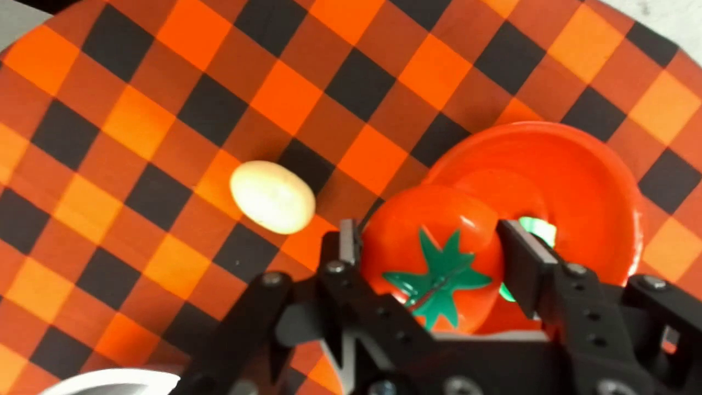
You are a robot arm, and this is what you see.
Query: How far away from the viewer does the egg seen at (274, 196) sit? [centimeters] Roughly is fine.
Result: 27
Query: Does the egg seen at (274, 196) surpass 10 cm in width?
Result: no
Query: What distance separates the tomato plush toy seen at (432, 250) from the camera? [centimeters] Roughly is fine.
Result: 14
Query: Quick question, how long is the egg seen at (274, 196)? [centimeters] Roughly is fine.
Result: 6
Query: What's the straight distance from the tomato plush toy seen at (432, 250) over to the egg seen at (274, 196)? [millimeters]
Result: 155
